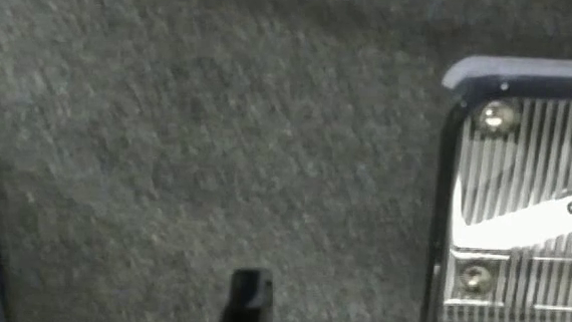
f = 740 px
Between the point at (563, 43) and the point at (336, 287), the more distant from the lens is the point at (336, 287).
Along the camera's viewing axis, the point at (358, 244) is 22.3 centimetres out.
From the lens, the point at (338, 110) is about 21.1 centimetres away.
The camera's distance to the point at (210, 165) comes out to 22.0 centimetres.
